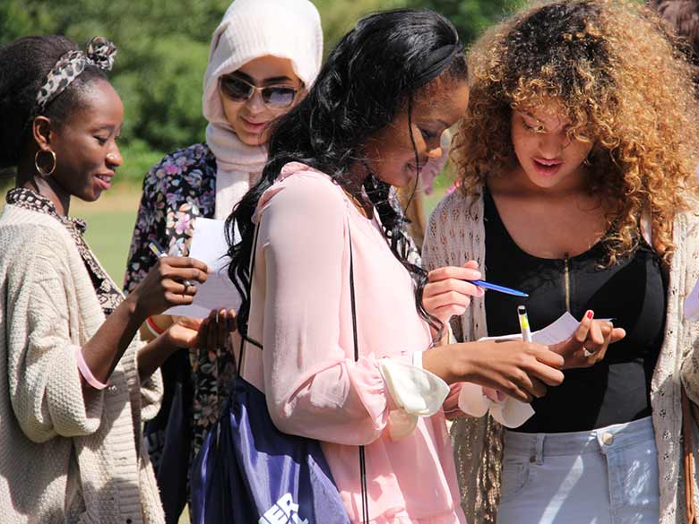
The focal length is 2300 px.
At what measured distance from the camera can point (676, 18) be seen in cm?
763

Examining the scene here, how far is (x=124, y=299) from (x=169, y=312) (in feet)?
2.14

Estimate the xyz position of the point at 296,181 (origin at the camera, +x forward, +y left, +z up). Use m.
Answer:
(4.46, 0.10, 0.16)

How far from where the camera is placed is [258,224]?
178 inches

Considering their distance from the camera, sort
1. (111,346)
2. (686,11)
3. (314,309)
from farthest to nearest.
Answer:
(686,11)
(111,346)
(314,309)

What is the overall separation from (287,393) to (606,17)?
2097 millimetres

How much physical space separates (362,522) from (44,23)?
45.9 meters

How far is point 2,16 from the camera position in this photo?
49028 mm

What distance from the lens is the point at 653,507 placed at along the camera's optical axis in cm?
577

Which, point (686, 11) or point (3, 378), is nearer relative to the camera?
point (3, 378)

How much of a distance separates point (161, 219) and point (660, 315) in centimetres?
235

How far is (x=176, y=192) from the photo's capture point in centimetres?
778

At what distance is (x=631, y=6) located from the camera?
6.35 m

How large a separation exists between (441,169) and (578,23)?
63.2 inches

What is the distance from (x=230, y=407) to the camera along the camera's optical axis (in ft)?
15.4

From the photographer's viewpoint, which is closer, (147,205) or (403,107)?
(403,107)

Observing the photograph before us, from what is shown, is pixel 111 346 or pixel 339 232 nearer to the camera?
pixel 339 232

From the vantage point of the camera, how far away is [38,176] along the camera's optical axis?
249 inches

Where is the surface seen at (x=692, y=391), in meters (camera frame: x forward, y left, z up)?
(5.82, -0.87, -0.33)

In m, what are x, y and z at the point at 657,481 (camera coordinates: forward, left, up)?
(5.79, -0.78, -0.55)

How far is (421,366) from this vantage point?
4.47 metres

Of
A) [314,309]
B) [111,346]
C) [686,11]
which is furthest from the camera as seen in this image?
[686,11]

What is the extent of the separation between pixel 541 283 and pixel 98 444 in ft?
4.01
